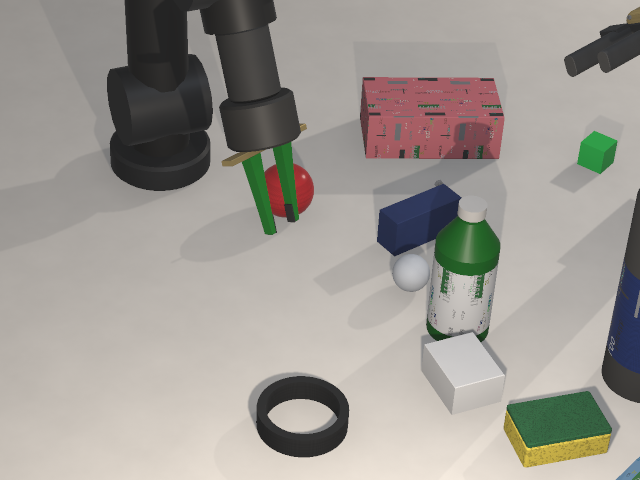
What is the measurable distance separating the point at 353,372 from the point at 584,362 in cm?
25.3

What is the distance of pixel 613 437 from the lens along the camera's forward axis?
5.463 feet

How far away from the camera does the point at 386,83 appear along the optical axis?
2.07 m

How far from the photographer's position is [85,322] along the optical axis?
69.69 inches

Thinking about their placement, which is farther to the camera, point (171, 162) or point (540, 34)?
point (540, 34)

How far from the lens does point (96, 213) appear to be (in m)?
1.93

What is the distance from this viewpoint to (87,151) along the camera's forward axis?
2028mm

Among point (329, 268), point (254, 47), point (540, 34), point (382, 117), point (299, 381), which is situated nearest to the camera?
point (254, 47)

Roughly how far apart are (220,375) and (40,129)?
0.52 meters

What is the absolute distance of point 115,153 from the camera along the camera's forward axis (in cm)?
196.9

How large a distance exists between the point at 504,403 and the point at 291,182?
1.062ft

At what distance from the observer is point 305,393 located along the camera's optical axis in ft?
5.53

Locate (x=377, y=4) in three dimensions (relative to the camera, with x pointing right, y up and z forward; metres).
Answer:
(0.084, 0.342, 2.355)

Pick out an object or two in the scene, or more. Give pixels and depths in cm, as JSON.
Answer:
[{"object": "bottle", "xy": [463, 274], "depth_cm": 170.3}, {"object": "ball", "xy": [411, 272], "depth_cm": 180.9}]

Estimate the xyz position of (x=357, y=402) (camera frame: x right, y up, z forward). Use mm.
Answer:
(39, -170, 1689)

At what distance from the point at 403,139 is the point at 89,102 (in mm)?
419

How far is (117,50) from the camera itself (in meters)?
2.22

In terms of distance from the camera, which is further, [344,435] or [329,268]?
[329,268]
